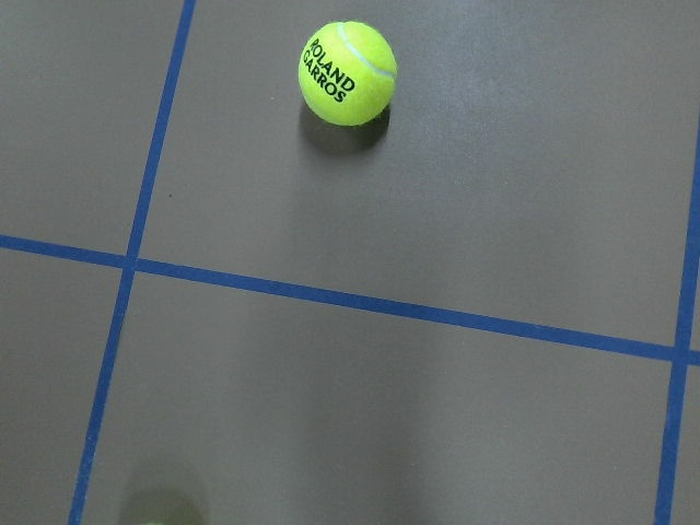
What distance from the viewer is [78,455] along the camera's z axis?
0.384 meters

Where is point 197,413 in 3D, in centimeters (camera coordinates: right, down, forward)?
(-11.4, 11.5, 37.8)

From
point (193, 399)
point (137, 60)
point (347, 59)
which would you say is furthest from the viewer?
point (137, 60)

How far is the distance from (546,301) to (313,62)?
0.753 feet

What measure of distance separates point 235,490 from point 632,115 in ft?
1.303

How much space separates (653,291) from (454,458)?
181 mm

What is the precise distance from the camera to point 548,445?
34.8 centimetres

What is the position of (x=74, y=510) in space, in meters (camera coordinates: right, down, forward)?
(-0.208, 0.189, 0.380)

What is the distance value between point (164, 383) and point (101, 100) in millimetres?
236

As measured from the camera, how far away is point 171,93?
1.334 ft

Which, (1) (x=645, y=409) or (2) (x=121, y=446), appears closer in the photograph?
(1) (x=645, y=409)

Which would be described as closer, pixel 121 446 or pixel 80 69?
pixel 121 446

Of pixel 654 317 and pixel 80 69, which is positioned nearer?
pixel 654 317

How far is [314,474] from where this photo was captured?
0.363 meters

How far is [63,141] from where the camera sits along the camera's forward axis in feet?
1.355

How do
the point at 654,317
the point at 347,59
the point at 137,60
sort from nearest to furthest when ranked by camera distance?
the point at 347,59
the point at 654,317
the point at 137,60

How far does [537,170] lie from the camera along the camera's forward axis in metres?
0.368

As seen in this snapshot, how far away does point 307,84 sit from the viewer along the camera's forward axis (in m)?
0.339

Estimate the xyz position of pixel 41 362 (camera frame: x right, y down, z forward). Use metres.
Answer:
(-0.243, 0.080, 0.395)

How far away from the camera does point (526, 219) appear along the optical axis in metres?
0.365

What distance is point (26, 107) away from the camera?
16.54 inches

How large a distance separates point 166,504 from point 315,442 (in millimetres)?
121

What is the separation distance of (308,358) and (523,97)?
0.820ft
